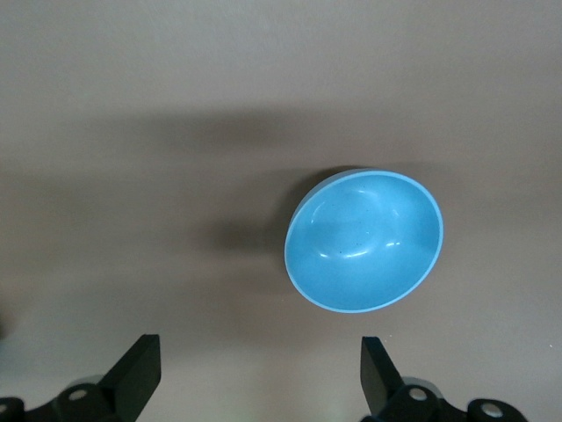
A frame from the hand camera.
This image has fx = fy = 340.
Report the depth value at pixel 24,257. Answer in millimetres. 313 millimetres
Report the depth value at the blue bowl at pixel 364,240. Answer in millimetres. 331 millimetres
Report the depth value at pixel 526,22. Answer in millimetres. 271 millimetres
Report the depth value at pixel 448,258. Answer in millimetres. 364 millimetres
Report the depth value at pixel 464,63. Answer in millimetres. 279 millimetres
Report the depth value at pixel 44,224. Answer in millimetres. 302 millimetres
